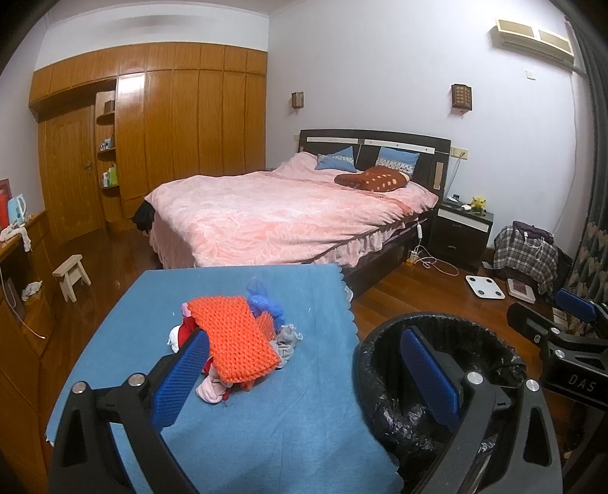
### how much further back is the spot at column 226, row 71 compared to the spot at column 316, row 177
(a) 94 centimeters
(b) 47 centimeters
(c) 24 centimeters
b

### Which of these is closer to the viewer: the spot at column 220, row 128 or the spot at column 474, row 358?
(a) the spot at column 220, row 128
(b) the spot at column 474, row 358
b

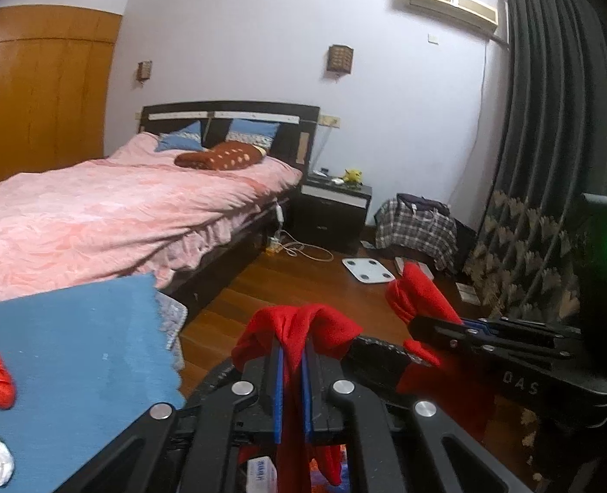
### Which of these is closer to the viewer: the spot at column 163, row 381 or the spot at column 103, row 293?
(a) the spot at column 103, row 293
(b) the spot at column 163, row 381
b

